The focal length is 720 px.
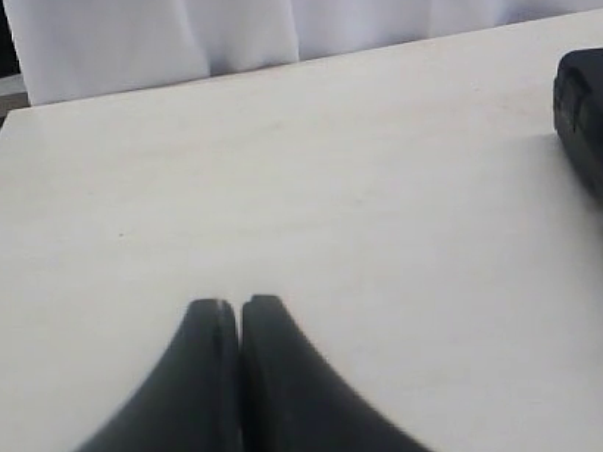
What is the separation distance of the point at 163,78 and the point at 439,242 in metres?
0.346

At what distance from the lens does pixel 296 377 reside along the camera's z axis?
8.9cm

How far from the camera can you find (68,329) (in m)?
0.410

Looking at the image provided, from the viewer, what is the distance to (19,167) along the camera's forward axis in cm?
57.2

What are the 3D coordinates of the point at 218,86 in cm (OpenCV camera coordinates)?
(-7.6, -12.9, 65.6)

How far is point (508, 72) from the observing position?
23.91 inches

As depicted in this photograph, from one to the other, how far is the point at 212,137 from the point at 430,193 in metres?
0.188

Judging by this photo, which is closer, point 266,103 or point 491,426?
point 491,426

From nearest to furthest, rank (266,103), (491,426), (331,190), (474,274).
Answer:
(491,426), (474,274), (331,190), (266,103)

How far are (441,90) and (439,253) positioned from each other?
211 mm

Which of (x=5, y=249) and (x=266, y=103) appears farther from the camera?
(x=266, y=103)

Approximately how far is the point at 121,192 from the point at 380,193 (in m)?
0.189

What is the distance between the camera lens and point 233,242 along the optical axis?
0.459 meters

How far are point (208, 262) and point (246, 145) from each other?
14.5 cm

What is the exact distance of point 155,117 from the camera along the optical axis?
620mm

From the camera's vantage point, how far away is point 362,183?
0.499 meters

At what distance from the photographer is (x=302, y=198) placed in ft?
1.613

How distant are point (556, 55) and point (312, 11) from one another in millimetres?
212

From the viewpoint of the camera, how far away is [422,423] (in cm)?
33.6

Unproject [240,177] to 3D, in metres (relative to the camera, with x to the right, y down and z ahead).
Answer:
(-0.044, -0.035, 0.521)

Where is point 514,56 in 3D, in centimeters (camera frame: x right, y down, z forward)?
(17.9, -14.4, 63.3)

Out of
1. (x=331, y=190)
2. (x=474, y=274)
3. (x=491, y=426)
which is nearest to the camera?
(x=491, y=426)

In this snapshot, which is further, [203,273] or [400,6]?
[400,6]
